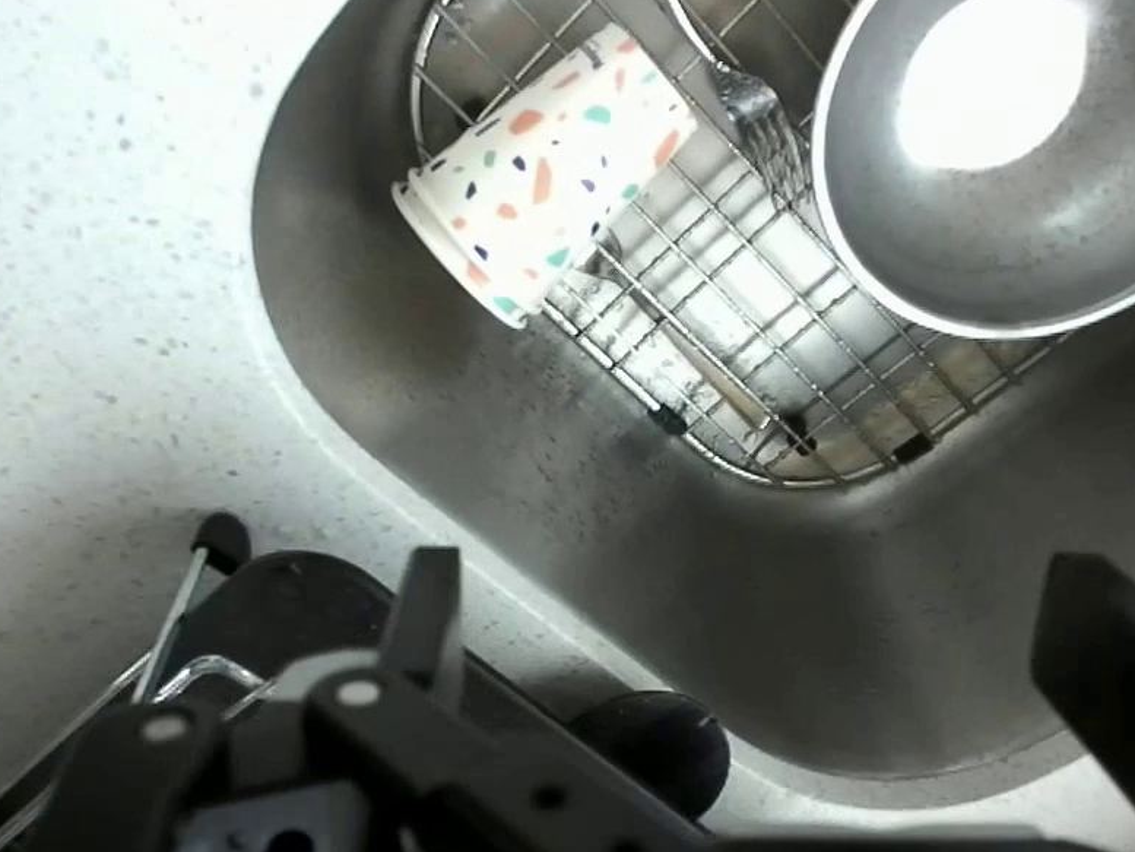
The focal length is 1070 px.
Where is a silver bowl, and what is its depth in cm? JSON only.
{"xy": [1053, 224], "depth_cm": 50.5}
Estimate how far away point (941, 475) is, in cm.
60.0
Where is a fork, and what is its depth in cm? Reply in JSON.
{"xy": [760, 122], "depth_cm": 51.5}
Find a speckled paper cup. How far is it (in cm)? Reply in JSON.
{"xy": [555, 173], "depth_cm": 45.2}
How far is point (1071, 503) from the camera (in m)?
0.530
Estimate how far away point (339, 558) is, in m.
0.368
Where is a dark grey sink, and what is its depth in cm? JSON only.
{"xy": [555, 456], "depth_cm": 50.5}
